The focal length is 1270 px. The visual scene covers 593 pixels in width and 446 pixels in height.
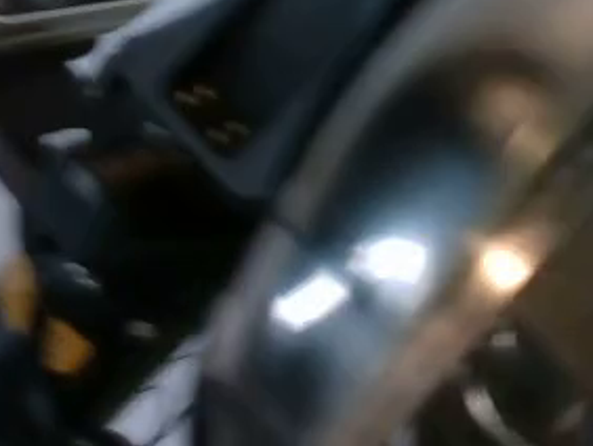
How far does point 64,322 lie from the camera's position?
333 millimetres

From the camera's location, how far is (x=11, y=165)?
323 millimetres

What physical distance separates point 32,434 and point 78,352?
0.038 meters

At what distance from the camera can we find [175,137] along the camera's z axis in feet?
1.001

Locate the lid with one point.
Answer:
(484,177)

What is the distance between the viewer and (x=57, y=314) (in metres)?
0.331

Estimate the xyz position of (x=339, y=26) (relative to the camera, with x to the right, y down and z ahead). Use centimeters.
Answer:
(1.0, -4.5, 29.2)

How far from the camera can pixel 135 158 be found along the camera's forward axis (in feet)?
1.014

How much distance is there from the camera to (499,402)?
0.597 metres

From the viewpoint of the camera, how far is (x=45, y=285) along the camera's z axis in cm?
32.5

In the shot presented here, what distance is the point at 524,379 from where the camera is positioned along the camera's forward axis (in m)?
0.605

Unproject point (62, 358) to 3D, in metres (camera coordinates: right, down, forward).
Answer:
(-0.061, 0.035, 0.343)
